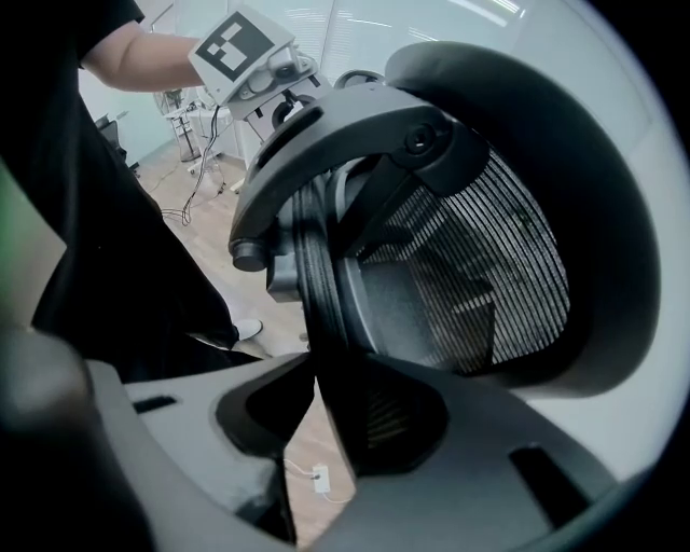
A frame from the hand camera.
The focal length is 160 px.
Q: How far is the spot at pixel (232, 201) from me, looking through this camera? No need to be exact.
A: 129 cm
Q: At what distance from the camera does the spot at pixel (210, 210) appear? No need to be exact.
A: 121 cm
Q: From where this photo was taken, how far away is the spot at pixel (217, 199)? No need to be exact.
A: 127 cm
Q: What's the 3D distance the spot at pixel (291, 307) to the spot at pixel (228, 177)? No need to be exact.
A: 162 cm
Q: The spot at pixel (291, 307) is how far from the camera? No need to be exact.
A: 106 cm
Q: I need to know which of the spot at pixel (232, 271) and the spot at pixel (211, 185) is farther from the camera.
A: the spot at pixel (211, 185)
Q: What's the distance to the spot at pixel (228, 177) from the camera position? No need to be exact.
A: 140 cm
